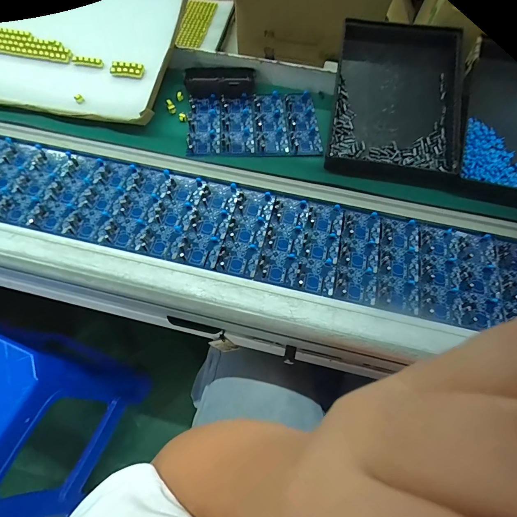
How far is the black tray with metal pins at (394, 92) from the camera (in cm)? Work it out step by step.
Opposite edges: (395, 23), (395, 181)
Real size ≈ 23.5 cm
Size in the image = 181 − 23 = 158 px
Focal length ≈ 320 px
Distance = focal length × real size / size in the image = 320 × 23.5 / 158 = 47.6 cm
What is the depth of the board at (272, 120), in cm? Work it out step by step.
Opposite edges: (271, 93), (276, 156)
Real size ≈ 9.6 cm
Size in the image = √((276 − 271)² + (156 − 93)²) = 63 px
Distance = focal length × real size / size in the image = 320 × 9.6 / 63 = 48.8 cm
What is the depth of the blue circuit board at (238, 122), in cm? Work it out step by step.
Opposite edges: (243, 95), (245, 155)
Real size ≈ 9.3 cm
Size in the image = √((245 − 243)² + (155 − 95)²) = 60 px
Distance = focal length × real size / size in the image = 320 × 9.3 / 60 = 49.6 cm
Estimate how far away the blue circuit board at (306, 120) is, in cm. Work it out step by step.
Opposite edges: (296, 93), (308, 156)
Real size ≈ 10.0 cm
Size in the image = √((308 − 296)² + (156 − 93)²) = 64 px
Distance = focal length × real size / size in the image = 320 × 10.0 / 64 = 50.0 cm
